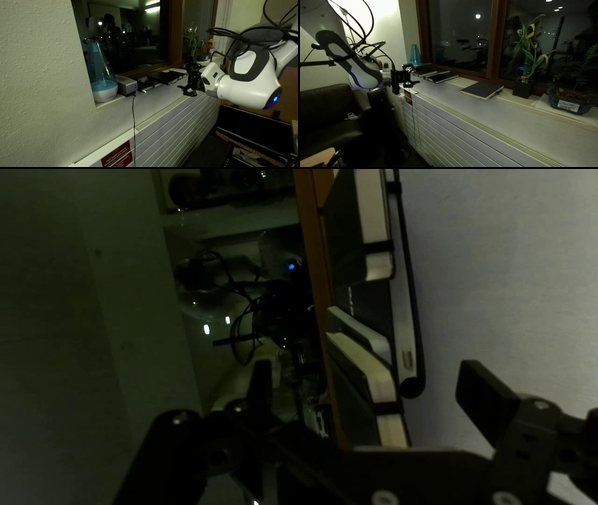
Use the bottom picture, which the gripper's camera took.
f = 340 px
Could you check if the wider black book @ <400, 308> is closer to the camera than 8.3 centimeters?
Nope.
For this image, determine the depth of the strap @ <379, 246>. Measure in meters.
0.172 meters.
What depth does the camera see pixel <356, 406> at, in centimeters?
19.1 centimeters.
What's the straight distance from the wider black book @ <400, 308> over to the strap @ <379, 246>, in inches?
1.8 inches.
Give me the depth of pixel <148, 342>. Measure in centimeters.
402.1 centimeters.
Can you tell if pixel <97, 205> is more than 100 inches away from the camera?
Yep.
